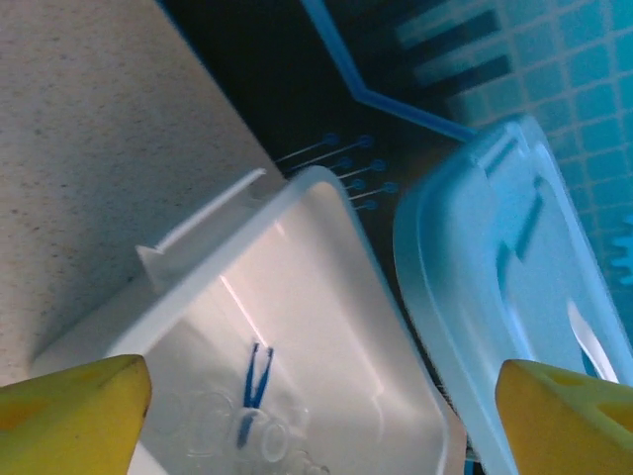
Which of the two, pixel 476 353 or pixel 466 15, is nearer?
pixel 476 353

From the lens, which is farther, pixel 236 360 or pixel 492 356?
pixel 236 360

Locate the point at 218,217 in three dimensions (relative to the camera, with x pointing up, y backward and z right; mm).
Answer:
(11, -221, -56)

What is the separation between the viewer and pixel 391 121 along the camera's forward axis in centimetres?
44.0

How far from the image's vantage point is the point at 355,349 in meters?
0.397

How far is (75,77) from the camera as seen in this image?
326mm

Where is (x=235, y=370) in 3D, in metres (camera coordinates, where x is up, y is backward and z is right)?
(-0.143, -0.410, -0.086)

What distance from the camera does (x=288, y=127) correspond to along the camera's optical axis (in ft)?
1.609

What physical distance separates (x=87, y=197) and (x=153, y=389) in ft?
0.572

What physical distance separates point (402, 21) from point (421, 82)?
63 mm

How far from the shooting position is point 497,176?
18.8cm

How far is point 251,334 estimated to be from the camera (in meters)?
0.435

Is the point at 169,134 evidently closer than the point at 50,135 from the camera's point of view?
No

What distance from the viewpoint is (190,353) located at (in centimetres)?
37.1

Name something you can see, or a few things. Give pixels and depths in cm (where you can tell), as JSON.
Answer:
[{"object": "raised lid", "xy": [495, 258], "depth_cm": 15.9}, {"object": "clear beakers", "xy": [214, 421]}, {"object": "dark-blue tweezers", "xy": [251, 381], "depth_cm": 42.1}, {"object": "open bin", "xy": [296, 197], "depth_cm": 26.4}]

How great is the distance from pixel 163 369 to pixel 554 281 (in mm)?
317

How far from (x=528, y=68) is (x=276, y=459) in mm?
460

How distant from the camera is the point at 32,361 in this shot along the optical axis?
271 millimetres
